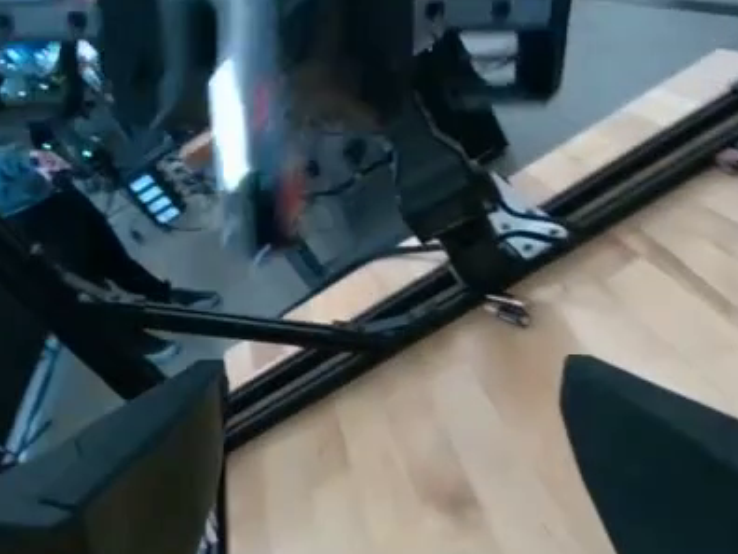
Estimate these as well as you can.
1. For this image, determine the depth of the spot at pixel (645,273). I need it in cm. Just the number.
56.2
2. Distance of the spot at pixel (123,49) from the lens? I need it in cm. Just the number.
16.1
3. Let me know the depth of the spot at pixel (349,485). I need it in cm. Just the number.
54.3
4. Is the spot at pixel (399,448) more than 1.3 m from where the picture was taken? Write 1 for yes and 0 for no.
0
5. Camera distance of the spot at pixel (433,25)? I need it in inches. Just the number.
7.5
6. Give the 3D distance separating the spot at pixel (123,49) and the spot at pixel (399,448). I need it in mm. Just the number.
454
